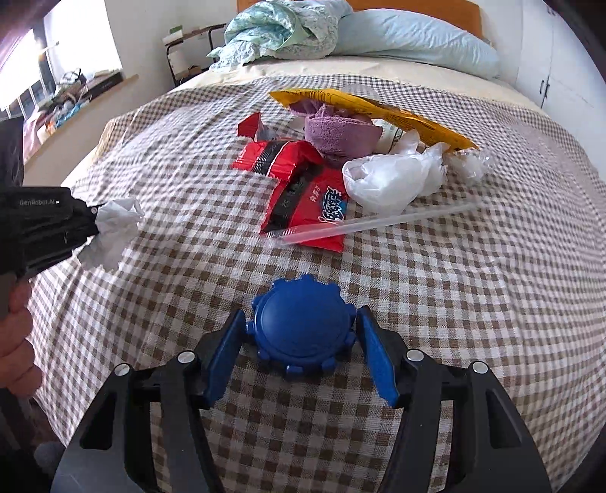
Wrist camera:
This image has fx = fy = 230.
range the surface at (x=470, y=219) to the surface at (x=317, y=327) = 6.8 inches.
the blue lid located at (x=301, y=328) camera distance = 4.0 inches.
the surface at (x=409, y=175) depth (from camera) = 5.9 inches.
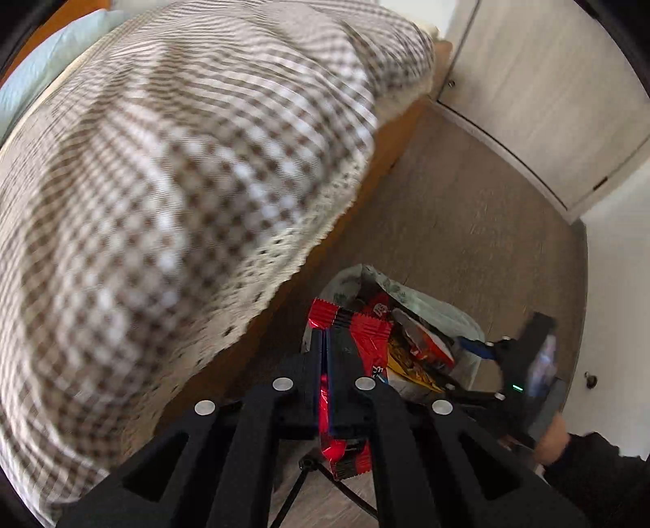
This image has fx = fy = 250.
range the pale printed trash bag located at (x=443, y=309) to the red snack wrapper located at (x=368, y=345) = 10.0 inches.
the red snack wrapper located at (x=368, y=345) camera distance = 5.5 inches.
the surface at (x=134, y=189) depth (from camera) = 3.8 inches.
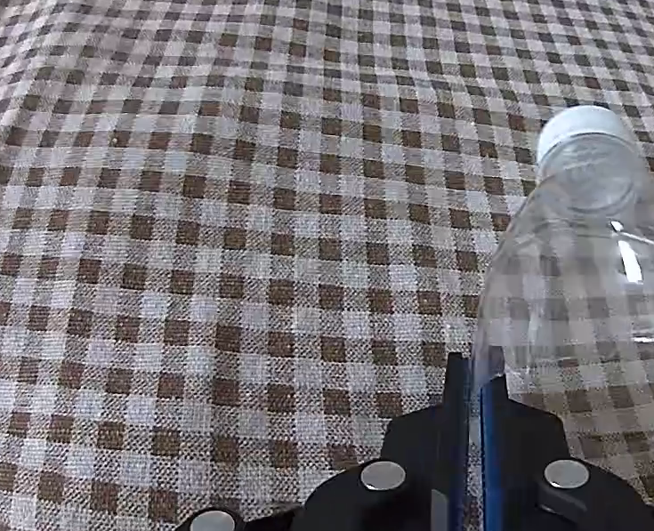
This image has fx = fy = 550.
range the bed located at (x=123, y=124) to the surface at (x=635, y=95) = 7.1 inches.
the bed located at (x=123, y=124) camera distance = 6.2 inches.
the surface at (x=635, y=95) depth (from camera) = 6.9 inches.
